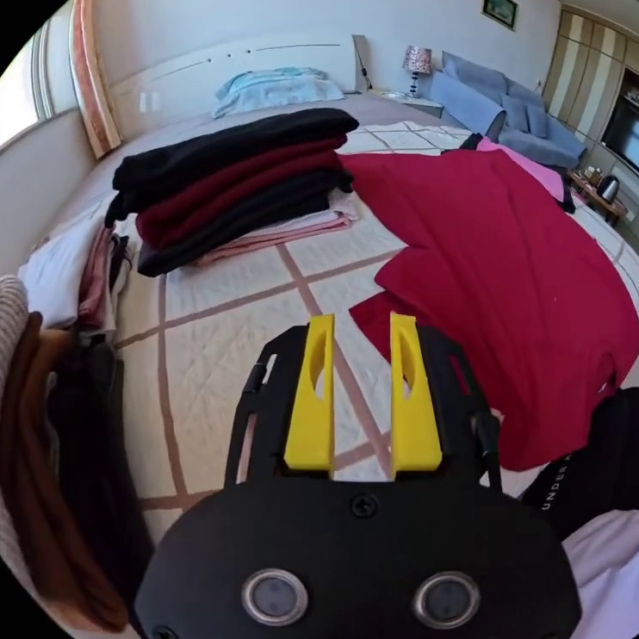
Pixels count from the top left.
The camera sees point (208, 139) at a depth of 8.7 inches.
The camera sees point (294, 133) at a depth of 9.0 inches.
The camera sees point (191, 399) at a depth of 8.7 inches.
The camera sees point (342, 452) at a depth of 7.4 inches.
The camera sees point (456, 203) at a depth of 15.0 inches.
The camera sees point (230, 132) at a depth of 8.9 inches.
